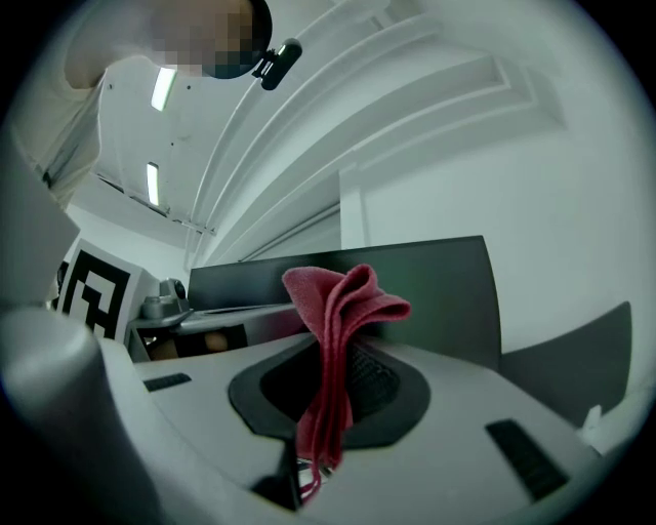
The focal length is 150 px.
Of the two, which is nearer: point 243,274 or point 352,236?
point 243,274

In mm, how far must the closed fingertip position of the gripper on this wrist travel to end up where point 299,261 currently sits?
150

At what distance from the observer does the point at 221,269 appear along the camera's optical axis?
10.94 inches

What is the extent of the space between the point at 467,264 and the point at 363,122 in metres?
0.812

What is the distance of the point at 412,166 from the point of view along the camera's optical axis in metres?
0.467

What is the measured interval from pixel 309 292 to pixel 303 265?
13.5 centimetres

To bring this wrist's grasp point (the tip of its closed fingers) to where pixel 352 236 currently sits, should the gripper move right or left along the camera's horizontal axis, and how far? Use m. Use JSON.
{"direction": "right", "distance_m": 0.079}

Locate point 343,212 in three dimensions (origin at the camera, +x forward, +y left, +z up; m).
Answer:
(0.581, -0.050, 0.185)

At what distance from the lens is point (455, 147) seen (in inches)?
14.63

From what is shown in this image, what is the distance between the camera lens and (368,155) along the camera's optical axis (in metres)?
0.619

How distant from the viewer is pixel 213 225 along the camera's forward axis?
4.820 ft

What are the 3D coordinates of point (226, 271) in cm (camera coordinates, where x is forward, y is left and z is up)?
(27.3, 20.6, -2.0)

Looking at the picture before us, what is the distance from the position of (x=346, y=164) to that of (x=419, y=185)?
1.236 ft

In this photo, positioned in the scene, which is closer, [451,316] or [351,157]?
[451,316]

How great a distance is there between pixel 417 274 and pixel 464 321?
99 mm

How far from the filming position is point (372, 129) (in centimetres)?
63.1

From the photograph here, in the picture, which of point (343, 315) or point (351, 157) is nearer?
point (343, 315)

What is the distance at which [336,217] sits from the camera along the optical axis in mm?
898

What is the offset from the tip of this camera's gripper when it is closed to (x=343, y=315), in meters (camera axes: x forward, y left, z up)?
(-0.006, -0.016, 0.017)

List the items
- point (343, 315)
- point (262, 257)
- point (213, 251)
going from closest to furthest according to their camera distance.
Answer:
point (343, 315), point (262, 257), point (213, 251)

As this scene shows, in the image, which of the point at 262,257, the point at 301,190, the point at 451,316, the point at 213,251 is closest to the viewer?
the point at 451,316

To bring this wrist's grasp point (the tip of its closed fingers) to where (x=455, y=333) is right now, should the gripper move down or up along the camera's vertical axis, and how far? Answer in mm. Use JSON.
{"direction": "down", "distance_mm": 48}

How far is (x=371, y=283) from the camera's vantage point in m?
0.103

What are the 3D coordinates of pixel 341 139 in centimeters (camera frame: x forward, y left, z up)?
(71.0, -5.8, 64.6)

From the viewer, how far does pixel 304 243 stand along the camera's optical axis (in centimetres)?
102.7

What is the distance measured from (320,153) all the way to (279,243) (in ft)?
2.547

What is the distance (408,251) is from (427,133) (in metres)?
0.600
